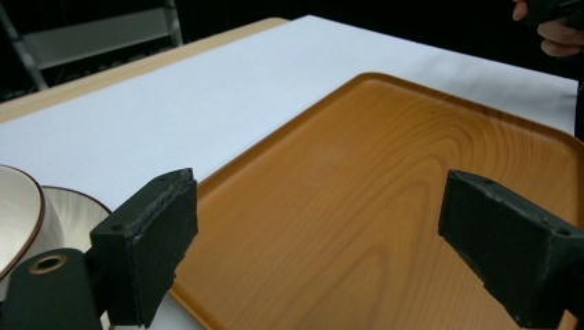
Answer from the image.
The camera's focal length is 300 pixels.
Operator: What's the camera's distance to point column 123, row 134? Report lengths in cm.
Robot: 31.4cm.
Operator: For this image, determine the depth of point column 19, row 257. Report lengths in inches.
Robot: 4.9in.
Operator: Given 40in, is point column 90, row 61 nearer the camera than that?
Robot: Nope.
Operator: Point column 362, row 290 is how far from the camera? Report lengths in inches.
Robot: 7.7in.
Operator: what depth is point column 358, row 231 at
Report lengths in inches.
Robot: 9.1in.
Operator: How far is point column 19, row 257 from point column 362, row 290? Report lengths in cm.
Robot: 18.0cm.
